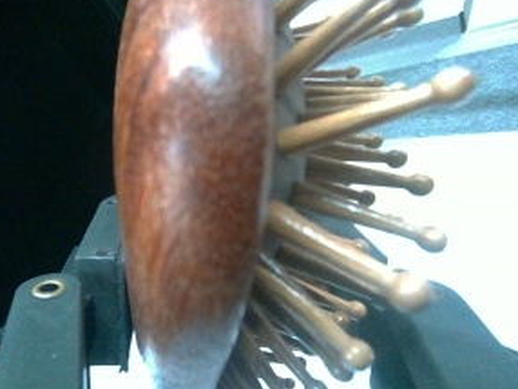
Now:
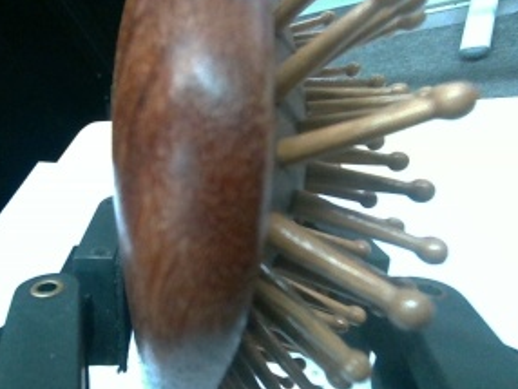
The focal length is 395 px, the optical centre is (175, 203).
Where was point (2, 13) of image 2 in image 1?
[85, 58]
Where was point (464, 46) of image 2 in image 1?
out of view
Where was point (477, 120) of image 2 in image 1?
out of view
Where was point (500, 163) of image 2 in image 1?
out of view
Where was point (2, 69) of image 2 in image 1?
[85, 107]
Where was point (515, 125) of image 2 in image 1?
out of view
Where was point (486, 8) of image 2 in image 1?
out of view
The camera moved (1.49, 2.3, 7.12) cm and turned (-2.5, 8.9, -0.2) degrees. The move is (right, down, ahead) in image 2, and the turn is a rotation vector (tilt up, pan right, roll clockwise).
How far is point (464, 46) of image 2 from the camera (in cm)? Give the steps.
Same point in image 1: out of view, so can't triangulate
Estimated depth ≈ 108.6 cm
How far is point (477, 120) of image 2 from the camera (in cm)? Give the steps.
Same point in image 1: out of view, so can't triangulate
Estimated depth ≈ 28.8 cm
